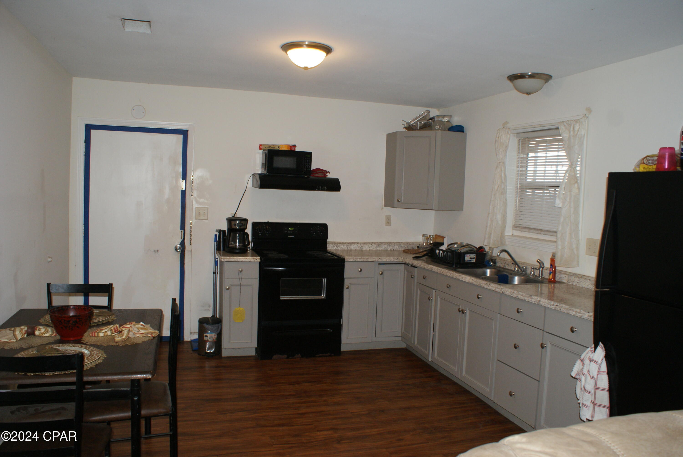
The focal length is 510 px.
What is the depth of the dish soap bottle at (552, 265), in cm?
375.7
